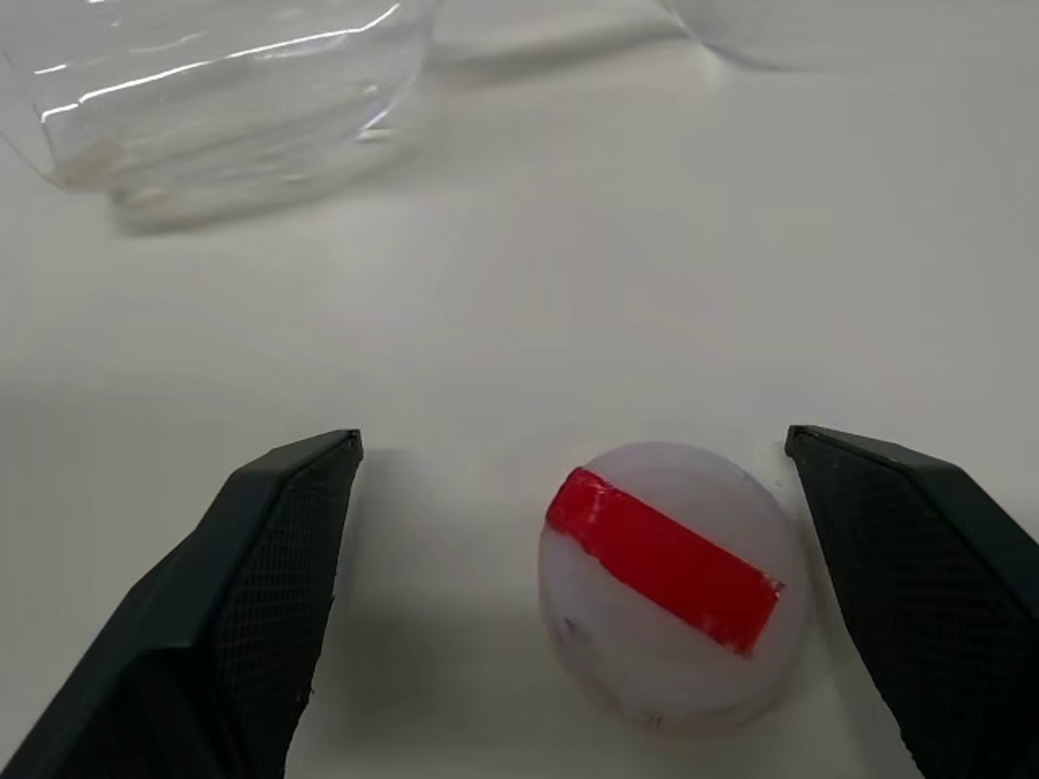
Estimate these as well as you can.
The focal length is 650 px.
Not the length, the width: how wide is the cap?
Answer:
3.5 centimetres
